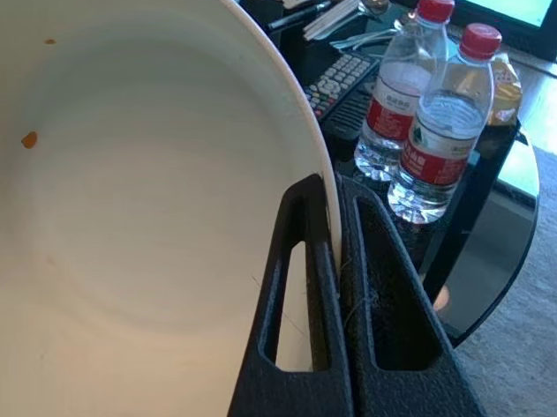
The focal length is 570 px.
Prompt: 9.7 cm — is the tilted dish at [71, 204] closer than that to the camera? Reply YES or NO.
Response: NO.

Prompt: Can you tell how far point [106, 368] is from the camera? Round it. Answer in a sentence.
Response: Point [106, 368] is at a depth of 17 cm.

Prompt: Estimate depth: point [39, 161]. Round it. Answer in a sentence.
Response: The distance from the camera to point [39, 161] is 17 cm.

